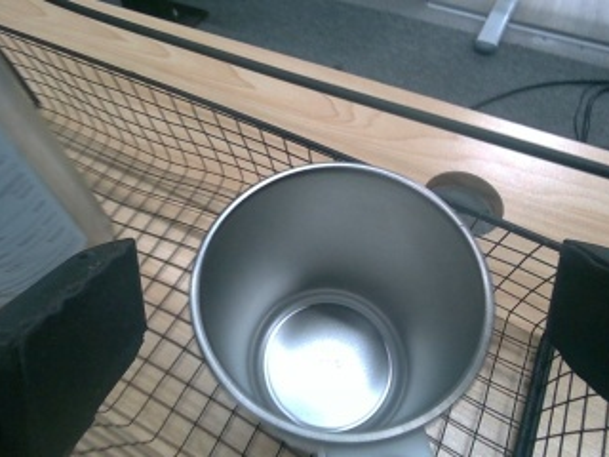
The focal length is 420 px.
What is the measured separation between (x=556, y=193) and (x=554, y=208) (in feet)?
0.042

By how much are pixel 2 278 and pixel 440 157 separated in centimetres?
25.5

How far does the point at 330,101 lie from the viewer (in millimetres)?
311

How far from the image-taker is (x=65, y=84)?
32.4cm

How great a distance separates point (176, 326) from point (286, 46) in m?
1.359

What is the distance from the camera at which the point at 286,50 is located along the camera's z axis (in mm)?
1389

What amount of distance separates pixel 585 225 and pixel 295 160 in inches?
7.19

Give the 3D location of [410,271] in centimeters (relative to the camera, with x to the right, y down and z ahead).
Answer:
(3.0, 1.2, 11.9)

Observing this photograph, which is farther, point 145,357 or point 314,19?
point 314,19

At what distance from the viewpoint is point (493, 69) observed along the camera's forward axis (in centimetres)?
132.1

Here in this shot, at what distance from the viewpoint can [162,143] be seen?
28.8 cm

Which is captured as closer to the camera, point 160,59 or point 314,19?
point 160,59

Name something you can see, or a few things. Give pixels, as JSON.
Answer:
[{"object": "cup", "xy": [343, 298]}]

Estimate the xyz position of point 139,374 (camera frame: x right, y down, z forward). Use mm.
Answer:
(-82, 72, 206)

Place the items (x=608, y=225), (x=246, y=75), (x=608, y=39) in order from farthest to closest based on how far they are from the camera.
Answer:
(x=608, y=39) → (x=246, y=75) → (x=608, y=225)

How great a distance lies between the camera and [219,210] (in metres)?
0.258

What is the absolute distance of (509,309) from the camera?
0.219 m

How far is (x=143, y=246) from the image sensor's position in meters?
0.245
